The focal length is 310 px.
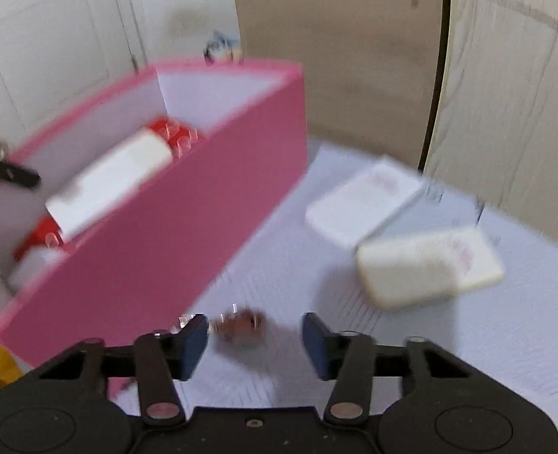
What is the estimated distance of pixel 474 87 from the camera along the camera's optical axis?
41.8 centimetres

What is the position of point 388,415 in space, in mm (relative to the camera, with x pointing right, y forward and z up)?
(23, 52, -38)

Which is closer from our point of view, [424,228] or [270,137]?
[270,137]

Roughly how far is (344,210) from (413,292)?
0.09 m

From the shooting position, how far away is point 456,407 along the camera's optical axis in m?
0.05

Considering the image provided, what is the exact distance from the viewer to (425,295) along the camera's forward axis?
19.6cm

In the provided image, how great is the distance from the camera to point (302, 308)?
0.701ft

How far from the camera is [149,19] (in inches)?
46.32

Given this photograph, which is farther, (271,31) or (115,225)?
(271,31)

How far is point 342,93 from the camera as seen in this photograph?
621 mm

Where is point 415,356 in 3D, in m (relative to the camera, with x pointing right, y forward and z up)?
(0.040, 0.078, -0.036)

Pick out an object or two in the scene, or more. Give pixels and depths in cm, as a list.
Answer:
- pale striped desk cover (486,337): 18.1 cm

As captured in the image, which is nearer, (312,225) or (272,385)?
(272,385)

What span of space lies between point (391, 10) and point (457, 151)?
0.947 ft

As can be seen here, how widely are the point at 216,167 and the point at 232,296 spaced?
0.09 m

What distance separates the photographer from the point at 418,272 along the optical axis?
208 millimetres

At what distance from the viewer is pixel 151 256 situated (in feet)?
0.54

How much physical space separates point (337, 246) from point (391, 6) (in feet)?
1.56
